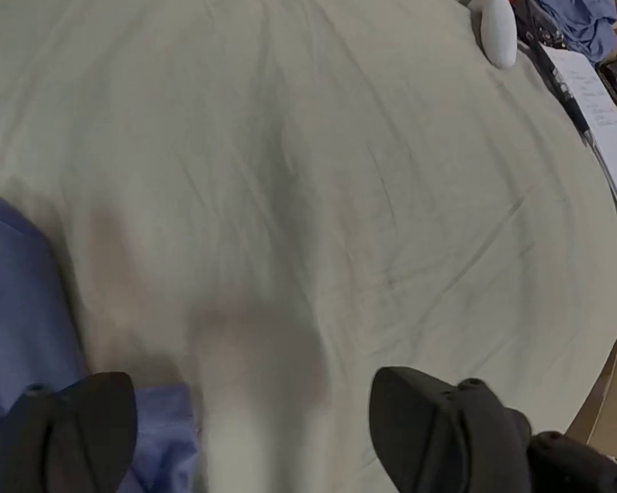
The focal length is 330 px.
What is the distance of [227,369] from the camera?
13.3cm

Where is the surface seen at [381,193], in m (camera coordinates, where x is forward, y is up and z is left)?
(0.176, 0.028, -0.041)

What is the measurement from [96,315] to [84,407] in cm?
7.0

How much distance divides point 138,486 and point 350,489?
97mm

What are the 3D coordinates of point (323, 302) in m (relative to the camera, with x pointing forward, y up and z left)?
(0.151, -0.026, -0.007)

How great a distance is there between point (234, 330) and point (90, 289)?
7.1cm

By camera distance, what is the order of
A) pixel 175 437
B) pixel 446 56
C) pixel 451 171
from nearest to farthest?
1. pixel 175 437
2. pixel 451 171
3. pixel 446 56

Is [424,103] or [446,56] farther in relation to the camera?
[446,56]

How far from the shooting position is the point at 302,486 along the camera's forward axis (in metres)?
0.12

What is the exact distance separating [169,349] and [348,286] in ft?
0.29

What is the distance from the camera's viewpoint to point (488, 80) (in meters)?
0.24

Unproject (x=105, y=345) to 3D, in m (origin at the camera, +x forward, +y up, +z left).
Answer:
(0.122, -0.046, 0.089)

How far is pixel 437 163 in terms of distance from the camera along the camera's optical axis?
0.636ft

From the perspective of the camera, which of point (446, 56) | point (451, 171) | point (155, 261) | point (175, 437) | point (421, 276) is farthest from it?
point (446, 56)

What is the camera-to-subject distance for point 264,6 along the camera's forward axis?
211 mm

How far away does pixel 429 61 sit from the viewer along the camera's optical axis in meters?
0.23

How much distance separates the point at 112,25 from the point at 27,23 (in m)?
0.10

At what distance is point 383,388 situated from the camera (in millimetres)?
106

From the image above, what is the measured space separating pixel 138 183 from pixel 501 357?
0.22 metres

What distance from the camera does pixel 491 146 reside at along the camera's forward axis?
0.21 meters

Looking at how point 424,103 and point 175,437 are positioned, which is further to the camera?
point 424,103

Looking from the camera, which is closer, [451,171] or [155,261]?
[155,261]

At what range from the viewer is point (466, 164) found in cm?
20.0
